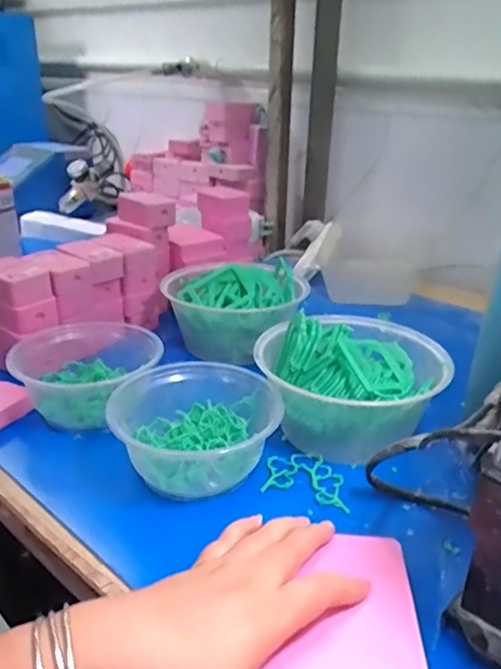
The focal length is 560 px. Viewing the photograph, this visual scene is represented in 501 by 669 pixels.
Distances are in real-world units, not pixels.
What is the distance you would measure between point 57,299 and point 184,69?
1.993 feet

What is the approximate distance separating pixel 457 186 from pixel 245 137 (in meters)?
0.399

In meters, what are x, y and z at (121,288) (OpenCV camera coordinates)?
(-0.150, -0.054, 0.654)

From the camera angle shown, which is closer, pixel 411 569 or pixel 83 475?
pixel 411 569

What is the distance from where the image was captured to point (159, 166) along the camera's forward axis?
1189mm

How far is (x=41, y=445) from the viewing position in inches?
19.61

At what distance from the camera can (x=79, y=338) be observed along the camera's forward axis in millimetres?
583

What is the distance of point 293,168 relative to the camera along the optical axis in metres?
0.993

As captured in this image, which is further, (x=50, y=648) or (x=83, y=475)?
(x=83, y=475)

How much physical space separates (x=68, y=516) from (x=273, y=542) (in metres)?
0.195

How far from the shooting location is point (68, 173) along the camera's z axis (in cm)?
111.8

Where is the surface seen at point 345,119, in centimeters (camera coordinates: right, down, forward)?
(15.4, -34.8, 91.2)

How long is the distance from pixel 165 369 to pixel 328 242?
45.7cm

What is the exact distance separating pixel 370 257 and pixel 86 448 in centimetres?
62.8

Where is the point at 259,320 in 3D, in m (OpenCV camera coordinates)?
(0.009, -0.015, 0.603)

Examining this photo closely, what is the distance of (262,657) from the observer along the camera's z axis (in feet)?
0.906

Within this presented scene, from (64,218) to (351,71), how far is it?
618 millimetres

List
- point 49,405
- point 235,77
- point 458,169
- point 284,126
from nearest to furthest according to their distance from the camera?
point 49,405
point 458,169
point 284,126
point 235,77

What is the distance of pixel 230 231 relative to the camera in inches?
29.61

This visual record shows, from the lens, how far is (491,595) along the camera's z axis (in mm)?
314

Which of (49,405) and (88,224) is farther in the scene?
(88,224)

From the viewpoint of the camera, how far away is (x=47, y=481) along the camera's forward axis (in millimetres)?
473

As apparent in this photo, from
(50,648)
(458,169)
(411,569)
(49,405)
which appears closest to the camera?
(50,648)
